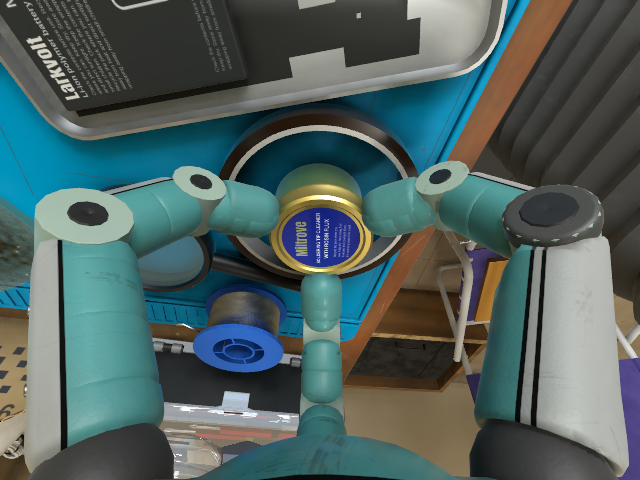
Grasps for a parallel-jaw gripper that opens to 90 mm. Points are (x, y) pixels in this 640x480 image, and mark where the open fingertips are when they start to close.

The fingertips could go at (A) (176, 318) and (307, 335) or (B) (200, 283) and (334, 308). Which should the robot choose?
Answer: A

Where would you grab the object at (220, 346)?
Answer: [[175, 306], [303, 324]]

